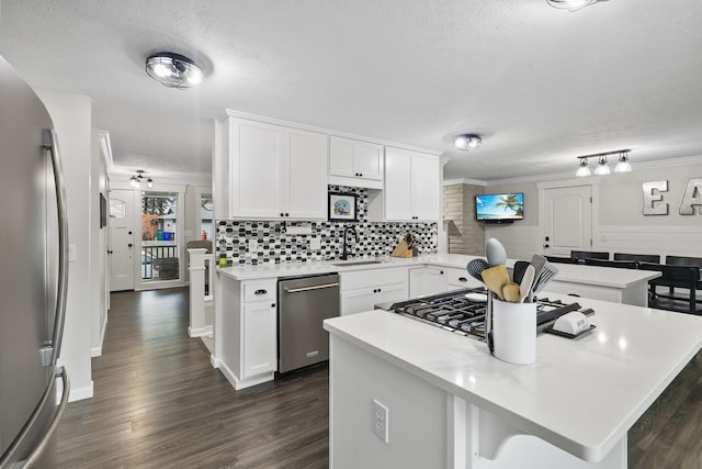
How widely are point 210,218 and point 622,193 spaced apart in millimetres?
7736

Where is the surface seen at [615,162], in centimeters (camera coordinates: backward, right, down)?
(-483, 390, -107)

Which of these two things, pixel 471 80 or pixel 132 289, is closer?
pixel 471 80

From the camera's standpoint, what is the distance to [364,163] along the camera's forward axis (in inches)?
141

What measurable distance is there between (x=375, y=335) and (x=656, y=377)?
0.74 meters

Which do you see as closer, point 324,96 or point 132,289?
point 324,96

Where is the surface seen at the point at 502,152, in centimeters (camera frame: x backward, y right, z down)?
(-425, 197, -107)

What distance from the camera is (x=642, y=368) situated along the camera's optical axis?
0.86 meters

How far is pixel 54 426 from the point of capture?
3.25ft

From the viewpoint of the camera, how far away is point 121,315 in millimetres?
4527

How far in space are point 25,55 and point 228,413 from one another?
2410mm

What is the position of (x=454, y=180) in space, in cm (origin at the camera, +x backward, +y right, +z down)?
(-677, 214, -111)

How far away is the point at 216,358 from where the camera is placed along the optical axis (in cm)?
289

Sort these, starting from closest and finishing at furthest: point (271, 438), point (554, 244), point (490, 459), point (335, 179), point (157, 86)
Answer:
point (490, 459) < point (271, 438) < point (157, 86) < point (335, 179) < point (554, 244)

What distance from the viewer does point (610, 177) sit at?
17.7 feet

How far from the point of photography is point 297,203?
311 cm

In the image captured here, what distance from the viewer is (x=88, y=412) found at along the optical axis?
219 centimetres

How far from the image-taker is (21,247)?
0.84 meters

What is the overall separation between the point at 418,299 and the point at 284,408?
135cm

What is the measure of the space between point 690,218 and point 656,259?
1071 millimetres

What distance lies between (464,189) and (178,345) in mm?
5617

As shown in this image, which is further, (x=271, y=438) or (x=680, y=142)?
(x=680, y=142)

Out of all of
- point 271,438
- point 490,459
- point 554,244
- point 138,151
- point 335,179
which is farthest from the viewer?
point 554,244
